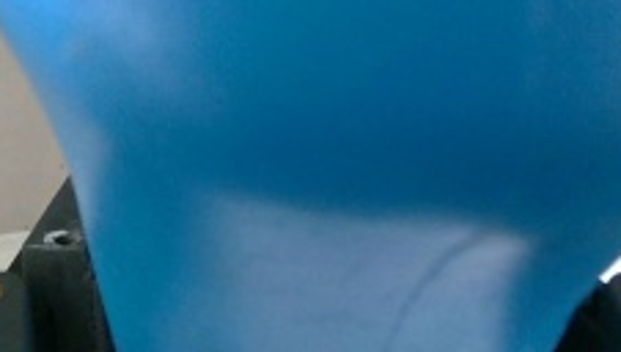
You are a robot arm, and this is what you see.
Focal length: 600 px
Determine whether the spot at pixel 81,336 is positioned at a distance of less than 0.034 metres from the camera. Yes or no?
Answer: No.
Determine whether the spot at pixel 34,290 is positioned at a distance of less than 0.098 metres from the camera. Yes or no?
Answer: Yes.
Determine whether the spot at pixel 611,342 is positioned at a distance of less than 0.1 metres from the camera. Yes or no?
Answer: Yes.
